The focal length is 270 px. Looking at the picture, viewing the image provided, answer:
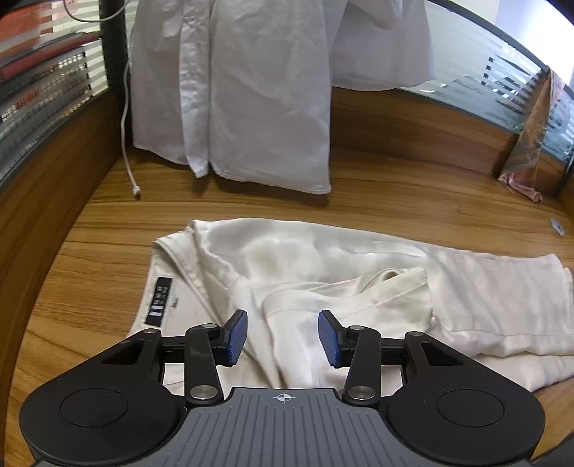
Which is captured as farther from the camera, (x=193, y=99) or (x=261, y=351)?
(x=193, y=99)

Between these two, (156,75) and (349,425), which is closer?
(349,425)

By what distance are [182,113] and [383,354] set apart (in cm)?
35.0

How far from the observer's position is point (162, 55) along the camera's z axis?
11.38 inches

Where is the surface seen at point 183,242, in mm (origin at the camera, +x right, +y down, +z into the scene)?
(-105, -6, 264)

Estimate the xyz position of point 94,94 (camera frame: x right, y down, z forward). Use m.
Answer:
(-0.316, -0.256, 0.305)

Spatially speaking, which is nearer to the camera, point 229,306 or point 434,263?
point 229,306

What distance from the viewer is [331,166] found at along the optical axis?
41.8cm

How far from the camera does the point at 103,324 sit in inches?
8.29

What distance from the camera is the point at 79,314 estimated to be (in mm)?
211

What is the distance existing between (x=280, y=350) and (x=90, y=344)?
0.183 meters

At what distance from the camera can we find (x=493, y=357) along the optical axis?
21.5cm

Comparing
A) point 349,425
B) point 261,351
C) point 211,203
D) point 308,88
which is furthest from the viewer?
point 211,203

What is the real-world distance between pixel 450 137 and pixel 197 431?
0.593 meters

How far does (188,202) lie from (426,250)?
316 millimetres

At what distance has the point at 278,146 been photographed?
313 millimetres

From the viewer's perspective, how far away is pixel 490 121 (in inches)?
15.78

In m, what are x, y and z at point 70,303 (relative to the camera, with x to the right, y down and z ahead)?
(-0.232, 0.059, 0.216)

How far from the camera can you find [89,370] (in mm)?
54

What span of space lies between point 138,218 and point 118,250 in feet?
0.182

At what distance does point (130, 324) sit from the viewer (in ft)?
0.709

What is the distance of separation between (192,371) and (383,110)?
486 mm

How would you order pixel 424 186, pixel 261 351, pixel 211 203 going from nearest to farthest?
pixel 261 351, pixel 211 203, pixel 424 186
